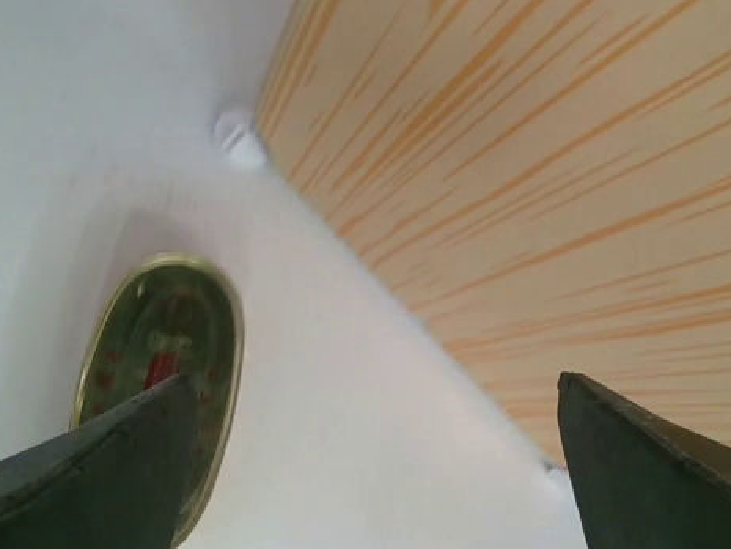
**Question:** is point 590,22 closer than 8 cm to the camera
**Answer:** no

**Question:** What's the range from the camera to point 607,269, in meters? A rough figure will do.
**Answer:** 0.23 m

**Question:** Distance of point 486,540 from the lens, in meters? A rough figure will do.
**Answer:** 0.37 m

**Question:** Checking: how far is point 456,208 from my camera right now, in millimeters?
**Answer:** 268 mm

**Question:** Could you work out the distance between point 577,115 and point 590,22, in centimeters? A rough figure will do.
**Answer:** 3 cm

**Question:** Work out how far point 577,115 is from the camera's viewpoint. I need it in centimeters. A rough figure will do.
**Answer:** 19 cm

